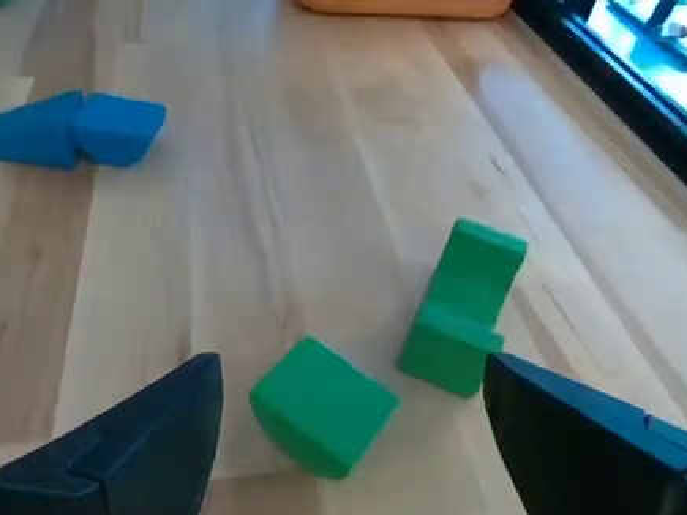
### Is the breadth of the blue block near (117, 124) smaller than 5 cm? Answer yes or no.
yes

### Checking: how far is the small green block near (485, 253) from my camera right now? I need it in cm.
Roughly 19.8 cm.

